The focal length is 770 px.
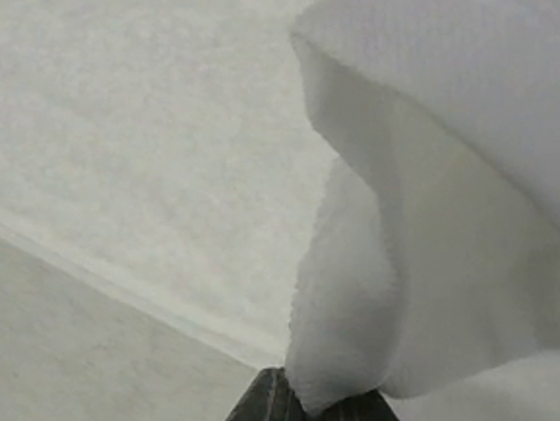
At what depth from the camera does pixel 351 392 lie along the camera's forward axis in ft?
0.402

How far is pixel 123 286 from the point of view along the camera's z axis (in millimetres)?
229

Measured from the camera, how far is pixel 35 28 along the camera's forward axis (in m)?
0.185

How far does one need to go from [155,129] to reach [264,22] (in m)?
0.042

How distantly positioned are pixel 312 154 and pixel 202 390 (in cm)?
10.5

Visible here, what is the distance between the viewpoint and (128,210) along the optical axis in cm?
20.9

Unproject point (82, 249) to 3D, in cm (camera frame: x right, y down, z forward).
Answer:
(-5.7, 1.2, 22.6)

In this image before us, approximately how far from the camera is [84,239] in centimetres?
22.2

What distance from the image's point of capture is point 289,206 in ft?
0.620

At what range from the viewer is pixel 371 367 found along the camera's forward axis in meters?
0.130

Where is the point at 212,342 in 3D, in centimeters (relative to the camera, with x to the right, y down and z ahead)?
(-2.0, 4.0, 23.0)

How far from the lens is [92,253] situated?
225 mm

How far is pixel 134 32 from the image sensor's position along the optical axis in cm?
17.6

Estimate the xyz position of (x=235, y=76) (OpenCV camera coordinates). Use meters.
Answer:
(-0.010, -0.029, 0.173)

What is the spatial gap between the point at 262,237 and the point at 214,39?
0.053m

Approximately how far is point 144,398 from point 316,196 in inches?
4.61

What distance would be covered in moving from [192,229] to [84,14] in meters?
0.060
